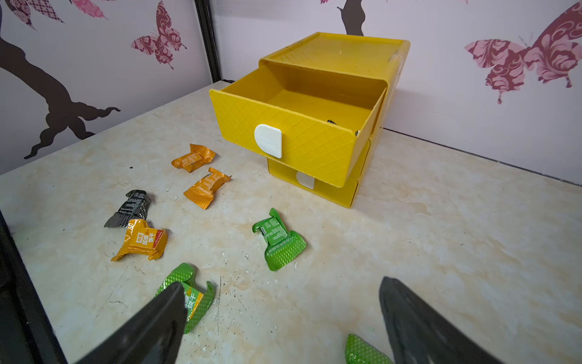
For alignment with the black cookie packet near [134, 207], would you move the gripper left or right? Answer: Left.
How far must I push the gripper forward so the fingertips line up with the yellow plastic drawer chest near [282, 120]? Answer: It's 15.3 cm.
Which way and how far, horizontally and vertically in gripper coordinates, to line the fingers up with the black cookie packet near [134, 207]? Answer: Shift 27.9 cm left and 13.1 cm down.
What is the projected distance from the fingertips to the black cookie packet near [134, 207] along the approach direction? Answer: Roughly 24.7 cm.
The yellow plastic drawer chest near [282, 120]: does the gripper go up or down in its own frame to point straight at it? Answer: You'd move up.
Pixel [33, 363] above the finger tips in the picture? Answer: No.
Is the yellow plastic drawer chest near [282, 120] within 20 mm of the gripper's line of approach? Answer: no
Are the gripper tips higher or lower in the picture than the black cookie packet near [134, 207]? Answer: In the picture, the gripper tips appear lower than the black cookie packet near [134, 207].
